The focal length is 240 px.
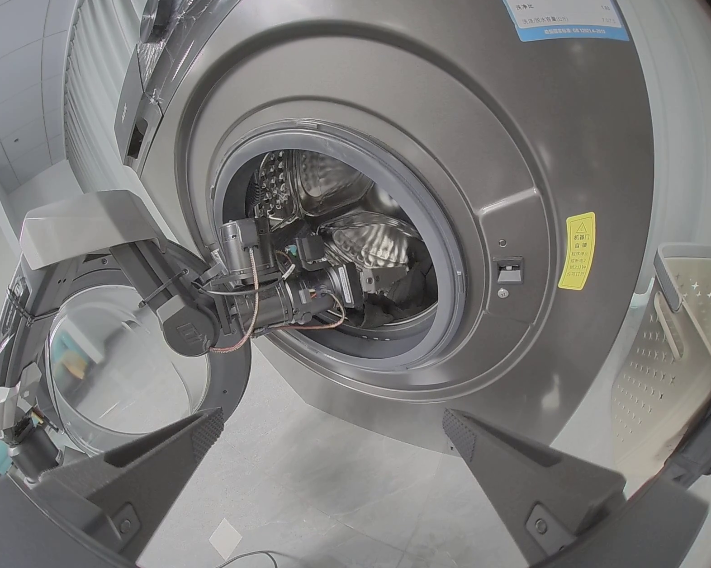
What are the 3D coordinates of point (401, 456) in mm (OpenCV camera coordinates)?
(114, 392, 459)

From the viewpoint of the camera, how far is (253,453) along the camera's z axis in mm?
559

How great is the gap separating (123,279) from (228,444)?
25.50 inches

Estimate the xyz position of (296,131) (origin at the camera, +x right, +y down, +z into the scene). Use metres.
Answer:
(-0.043, -0.117, 0.157)

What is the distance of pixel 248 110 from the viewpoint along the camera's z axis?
16.2 cm

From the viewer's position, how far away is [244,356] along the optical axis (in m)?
0.40

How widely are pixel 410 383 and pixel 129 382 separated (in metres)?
0.47

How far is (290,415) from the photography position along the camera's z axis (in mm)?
648

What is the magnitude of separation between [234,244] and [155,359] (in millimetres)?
284

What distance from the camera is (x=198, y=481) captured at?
1.624 ft

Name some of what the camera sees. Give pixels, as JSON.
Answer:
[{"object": "basket", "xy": [689, 308]}, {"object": "loose cable", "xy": [276, 567]}]

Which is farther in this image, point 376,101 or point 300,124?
point 300,124

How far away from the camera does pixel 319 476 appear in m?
0.47

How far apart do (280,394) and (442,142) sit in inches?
32.30

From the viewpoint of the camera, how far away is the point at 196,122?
18.6cm

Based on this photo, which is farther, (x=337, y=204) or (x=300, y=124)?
(x=337, y=204)

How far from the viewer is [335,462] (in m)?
0.49
